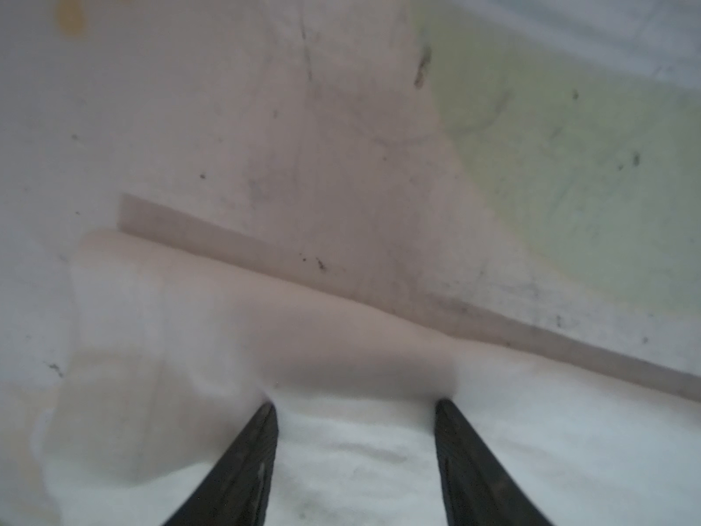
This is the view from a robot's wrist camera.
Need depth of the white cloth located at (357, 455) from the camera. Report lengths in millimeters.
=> Estimated at 104 mm.
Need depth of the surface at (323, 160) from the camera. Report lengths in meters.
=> 0.075 m from the camera.
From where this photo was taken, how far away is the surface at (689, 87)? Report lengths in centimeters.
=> About 6.8 cm from the camera.
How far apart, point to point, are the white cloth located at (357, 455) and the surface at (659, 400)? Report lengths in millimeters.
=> About 99 mm apart.
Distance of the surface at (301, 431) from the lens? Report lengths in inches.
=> Maybe 3.9 in.
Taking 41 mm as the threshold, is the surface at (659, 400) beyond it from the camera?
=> yes
